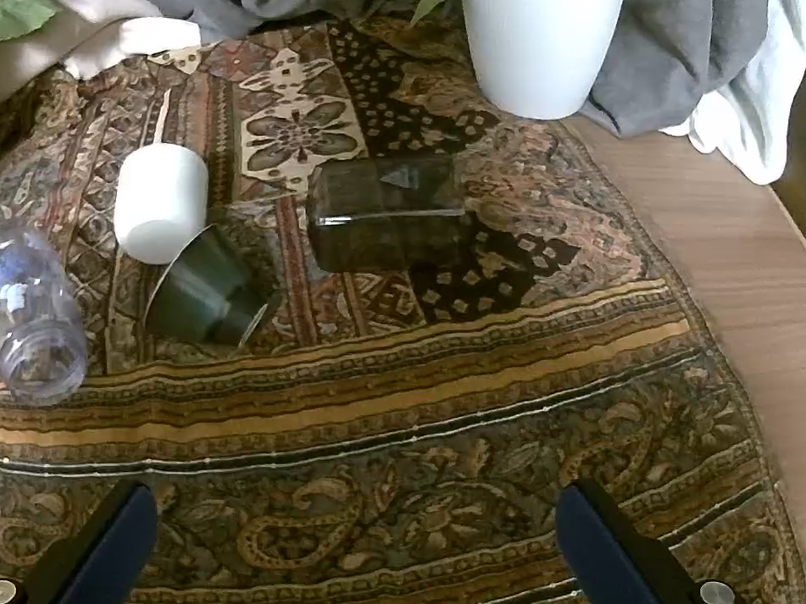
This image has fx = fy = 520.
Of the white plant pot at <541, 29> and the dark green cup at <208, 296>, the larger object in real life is the white plant pot.
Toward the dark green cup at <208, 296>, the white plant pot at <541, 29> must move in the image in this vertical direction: down.
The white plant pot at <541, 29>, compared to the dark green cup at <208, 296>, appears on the right side in the image.
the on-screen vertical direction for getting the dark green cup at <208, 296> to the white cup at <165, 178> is up
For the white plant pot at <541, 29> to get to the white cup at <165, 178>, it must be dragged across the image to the left.
